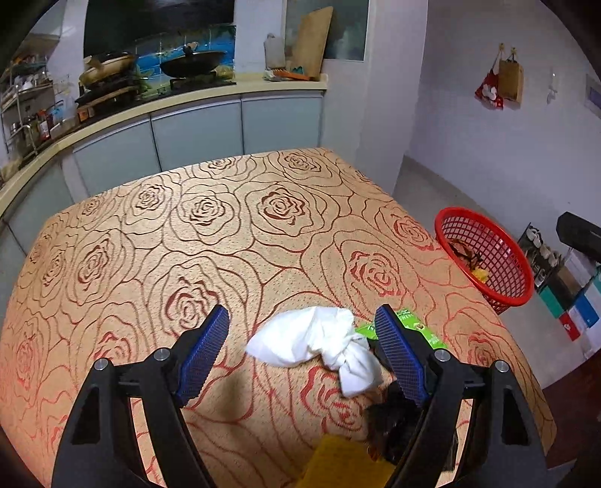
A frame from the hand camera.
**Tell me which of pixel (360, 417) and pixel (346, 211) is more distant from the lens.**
Of pixel (360, 417) and pixel (346, 211), the one farther from the camera is pixel (346, 211).

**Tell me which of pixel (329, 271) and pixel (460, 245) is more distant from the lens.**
Of pixel (329, 271) and pixel (460, 245), the one farther from the camera is pixel (460, 245).

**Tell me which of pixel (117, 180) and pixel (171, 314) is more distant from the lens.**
Of pixel (117, 180) and pixel (171, 314), the one farther from the camera is pixel (117, 180).

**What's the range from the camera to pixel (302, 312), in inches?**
The distance from the camera to pixel (302, 312) is 6.4 inches.

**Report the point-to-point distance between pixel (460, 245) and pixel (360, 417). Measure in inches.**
A straight line from pixel (460, 245) to pixel (360, 417) would be 13.0 inches long.

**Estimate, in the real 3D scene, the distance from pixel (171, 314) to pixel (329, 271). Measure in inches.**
The vector from pixel (171, 314) to pixel (329, 271) has a length of 5.9 inches.

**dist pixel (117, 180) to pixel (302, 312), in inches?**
Going straight from pixel (117, 180) to pixel (302, 312) covers 38.1 inches.

